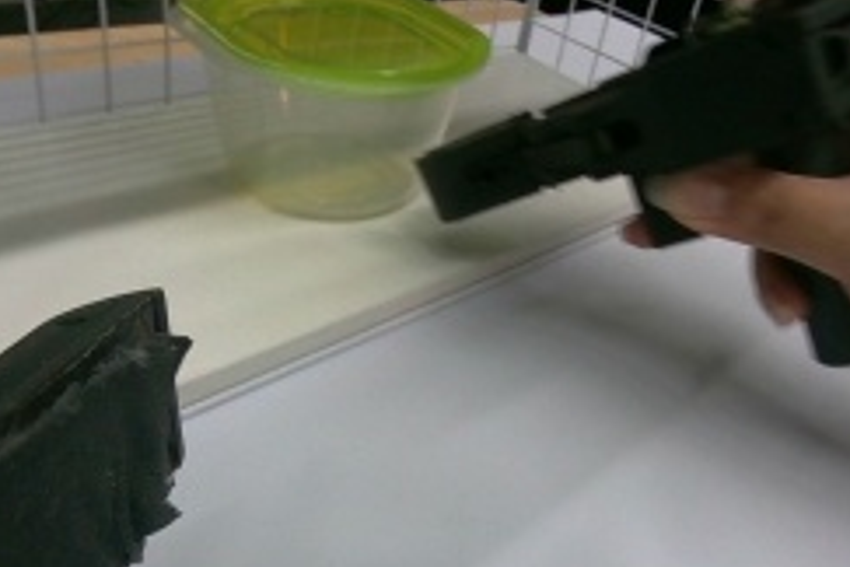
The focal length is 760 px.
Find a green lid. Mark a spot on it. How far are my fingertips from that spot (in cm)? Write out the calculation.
Where the fingertips would meet: pixel (537, 348), depth ≈ 11.4 cm
Green lid: pixel (330, 75), depth ≈ 23.3 cm
Ahead = object depth − fingertip depth = 23.3 − 11.4 = 11.9 cm
Right of the fingertips ≈ -5.3 cm
Down from the fingertips ≈ -7.6 cm
Distance = √(ahead² + right² + down²) = √(11.9² + (-5.3)² + (-7.6)²) = 15.1 cm
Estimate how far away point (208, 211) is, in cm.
26.9
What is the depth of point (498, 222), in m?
0.31
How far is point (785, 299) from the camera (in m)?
0.23
